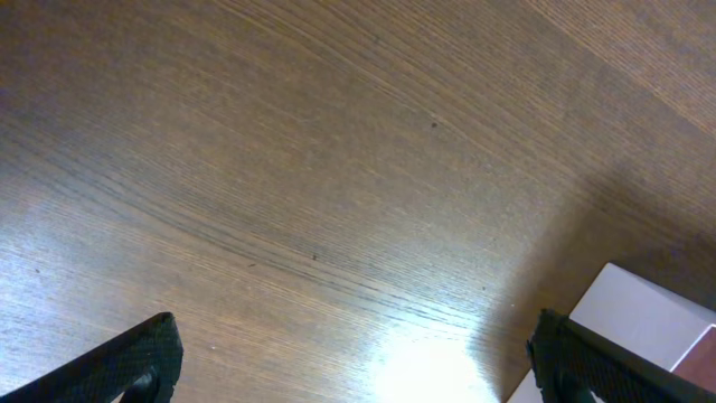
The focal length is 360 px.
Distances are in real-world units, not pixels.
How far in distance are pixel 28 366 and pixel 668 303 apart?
52.0 cm

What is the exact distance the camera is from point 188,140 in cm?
25.9

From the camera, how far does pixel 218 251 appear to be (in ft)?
0.945

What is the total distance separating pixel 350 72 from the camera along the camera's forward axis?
0.853ft

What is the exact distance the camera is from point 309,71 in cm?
25.6

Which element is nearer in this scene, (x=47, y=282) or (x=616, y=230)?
(x=47, y=282)

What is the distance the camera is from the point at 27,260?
0.270 m

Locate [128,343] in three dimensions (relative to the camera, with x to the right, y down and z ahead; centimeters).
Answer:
(-4.9, 2.9, 7.5)

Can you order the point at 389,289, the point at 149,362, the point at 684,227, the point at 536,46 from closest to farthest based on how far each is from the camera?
1. the point at 149,362
2. the point at 536,46
3. the point at 389,289
4. the point at 684,227

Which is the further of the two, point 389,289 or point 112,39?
point 389,289

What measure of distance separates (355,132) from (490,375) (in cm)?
28.6

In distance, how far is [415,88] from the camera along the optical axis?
10.64 inches

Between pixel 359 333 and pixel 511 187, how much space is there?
18.6 cm

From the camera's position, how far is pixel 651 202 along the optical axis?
332 mm

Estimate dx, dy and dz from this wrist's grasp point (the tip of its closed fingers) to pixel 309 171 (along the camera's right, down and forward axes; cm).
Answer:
(-3.8, -5.7, 18.3)

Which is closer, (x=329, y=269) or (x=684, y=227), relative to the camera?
(x=329, y=269)

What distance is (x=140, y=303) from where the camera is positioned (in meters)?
0.293

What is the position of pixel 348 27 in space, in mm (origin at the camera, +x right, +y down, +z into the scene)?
(-8, -121, 251)

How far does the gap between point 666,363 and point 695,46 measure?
0.251 meters

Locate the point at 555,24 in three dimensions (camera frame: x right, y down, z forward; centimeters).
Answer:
(14.7, -13.4, 27.0)

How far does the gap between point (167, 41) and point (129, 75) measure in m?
0.035

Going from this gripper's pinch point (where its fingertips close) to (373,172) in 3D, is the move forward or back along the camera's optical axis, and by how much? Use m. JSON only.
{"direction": "forward", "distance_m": 0.191}

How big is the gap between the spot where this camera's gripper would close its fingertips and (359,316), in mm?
240

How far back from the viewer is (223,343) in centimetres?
31.5

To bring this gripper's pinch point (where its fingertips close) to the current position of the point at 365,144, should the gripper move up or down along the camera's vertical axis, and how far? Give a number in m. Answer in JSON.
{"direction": "up", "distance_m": 0.077}

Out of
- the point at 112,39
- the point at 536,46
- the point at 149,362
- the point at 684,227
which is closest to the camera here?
the point at 149,362

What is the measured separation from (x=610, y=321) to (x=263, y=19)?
0.374 metres
